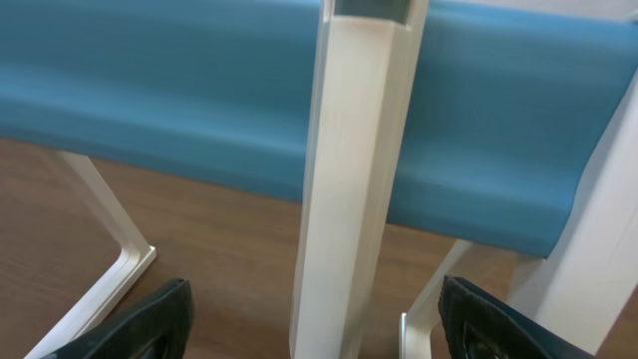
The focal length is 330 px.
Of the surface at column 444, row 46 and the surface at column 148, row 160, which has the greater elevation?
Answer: The surface at column 444, row 46 is higher.
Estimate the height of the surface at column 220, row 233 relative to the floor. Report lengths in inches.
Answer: It's 0.0 in up.
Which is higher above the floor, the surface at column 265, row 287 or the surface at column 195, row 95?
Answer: It's the surface at column 195, row 95.
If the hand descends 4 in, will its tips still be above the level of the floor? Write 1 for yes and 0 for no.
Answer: 1.
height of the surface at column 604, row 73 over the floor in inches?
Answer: Its height is 10.6 in.
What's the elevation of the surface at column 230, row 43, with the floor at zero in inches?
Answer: Its height is 10.3 in.
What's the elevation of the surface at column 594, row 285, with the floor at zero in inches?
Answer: It's 8.3 in up.
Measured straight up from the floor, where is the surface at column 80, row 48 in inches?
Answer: It's 9.9 in up.
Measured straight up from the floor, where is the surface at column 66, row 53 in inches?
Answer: Its height is 9.8 in.
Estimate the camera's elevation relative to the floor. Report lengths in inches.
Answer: The camera is at 11.4 in.
